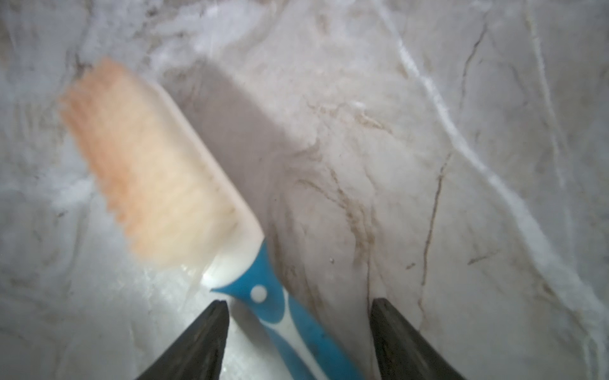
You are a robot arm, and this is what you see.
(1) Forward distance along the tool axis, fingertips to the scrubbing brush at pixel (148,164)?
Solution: 1.1 cm or so.
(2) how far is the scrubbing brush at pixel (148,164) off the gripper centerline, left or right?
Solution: Looks like 5.7 cm left.
